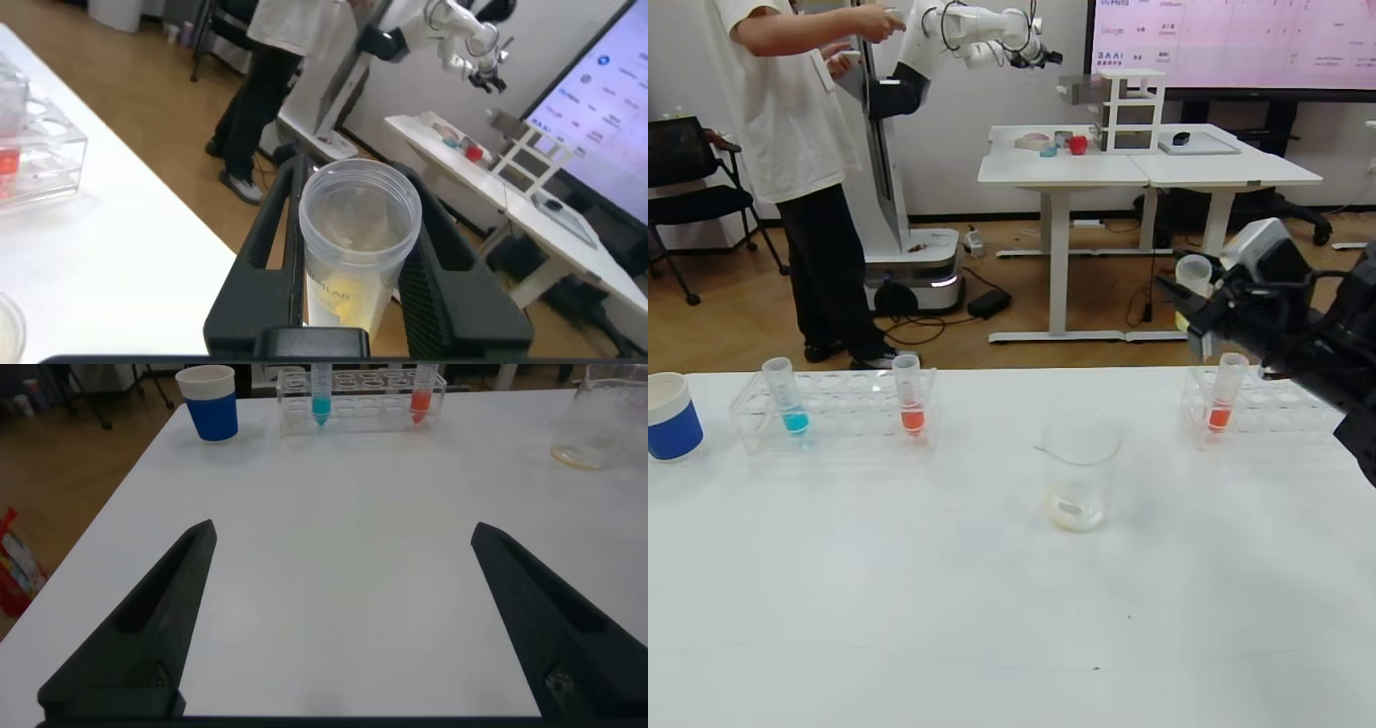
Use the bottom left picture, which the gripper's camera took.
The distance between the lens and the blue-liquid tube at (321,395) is 46.4 cm.
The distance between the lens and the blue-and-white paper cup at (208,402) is 43.1 cm.
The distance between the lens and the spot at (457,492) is 38.2 cm.
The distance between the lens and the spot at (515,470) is 41.7 cm.
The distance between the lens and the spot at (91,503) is 161.3 cm.
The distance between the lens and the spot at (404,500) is 37.4 cm.
